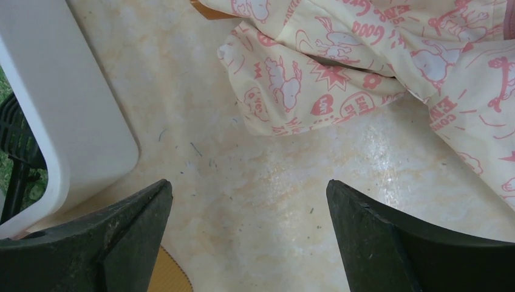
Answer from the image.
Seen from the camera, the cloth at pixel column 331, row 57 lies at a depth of 0.25 meters.
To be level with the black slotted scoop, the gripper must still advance 0.16 meters.
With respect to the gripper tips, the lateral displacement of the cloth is 0.07 meters right.
